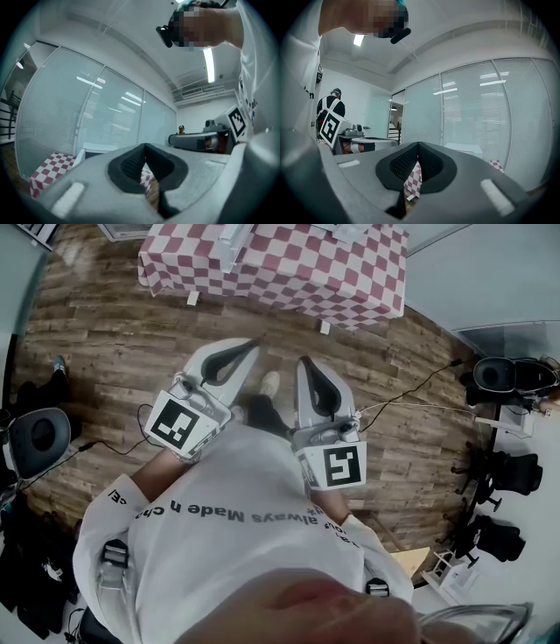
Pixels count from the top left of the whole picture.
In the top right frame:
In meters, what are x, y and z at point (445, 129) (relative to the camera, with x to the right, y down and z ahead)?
(0.469, 0.358, 1.133)

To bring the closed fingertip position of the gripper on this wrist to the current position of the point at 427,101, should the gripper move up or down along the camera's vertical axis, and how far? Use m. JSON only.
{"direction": "up", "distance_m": 0.248}

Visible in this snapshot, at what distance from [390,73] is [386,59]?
67.9 cm

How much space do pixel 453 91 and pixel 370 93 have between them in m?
2.664

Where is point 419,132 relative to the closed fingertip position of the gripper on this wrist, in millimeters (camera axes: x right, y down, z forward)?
(-17, 457, 1391)

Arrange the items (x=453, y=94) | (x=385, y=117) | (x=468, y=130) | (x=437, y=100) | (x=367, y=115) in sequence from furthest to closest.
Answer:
(x=385, y=117) → (x=367, y=115) → (x=437, y=100) → (x=453, y=94) → (x=468, y=130)

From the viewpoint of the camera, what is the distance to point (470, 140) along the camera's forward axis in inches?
33.10

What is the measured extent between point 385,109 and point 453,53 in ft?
9.560

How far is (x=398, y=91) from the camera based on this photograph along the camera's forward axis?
2432mm

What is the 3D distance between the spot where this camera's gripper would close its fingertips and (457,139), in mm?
1163

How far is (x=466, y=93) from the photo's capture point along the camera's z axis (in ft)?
3.330

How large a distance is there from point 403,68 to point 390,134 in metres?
2.868

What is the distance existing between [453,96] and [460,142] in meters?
0.835

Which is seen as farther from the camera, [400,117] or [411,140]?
[400,117]

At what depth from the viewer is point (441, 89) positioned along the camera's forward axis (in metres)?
1.329

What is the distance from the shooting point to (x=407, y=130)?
69.04 inches

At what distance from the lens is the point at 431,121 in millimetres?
1348

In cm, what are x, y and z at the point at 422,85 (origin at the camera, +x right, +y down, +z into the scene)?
(6.6, -65.7, 169.6)

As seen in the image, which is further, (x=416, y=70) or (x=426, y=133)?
(x=416, y=70)

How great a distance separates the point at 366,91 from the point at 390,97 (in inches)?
38.35

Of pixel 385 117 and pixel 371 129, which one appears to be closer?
pixel 371 129

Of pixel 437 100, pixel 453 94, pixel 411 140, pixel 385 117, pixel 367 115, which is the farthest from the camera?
pixel 385 117

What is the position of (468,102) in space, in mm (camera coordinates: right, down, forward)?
(827, -129, 976)

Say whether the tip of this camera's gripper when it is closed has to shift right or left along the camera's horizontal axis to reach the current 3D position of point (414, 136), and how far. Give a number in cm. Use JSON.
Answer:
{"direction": "left", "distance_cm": 12.6}

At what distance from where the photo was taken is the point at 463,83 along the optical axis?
3.494ft

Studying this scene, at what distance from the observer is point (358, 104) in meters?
1.746

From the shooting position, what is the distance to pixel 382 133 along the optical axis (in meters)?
2.292
